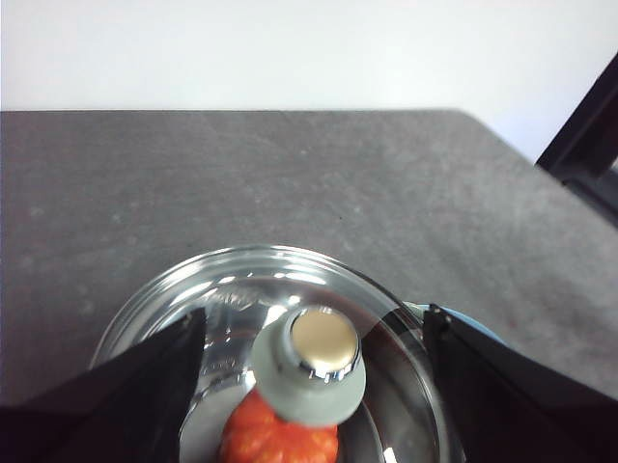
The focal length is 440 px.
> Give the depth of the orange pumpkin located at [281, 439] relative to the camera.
26.7 cm
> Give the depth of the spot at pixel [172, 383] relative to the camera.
10.6 cm
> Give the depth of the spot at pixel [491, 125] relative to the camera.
115.4 cm
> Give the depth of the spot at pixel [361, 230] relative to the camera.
63.6 cm
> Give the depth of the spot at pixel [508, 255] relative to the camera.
70.3 cm
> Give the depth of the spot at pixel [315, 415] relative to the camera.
23.5 cm
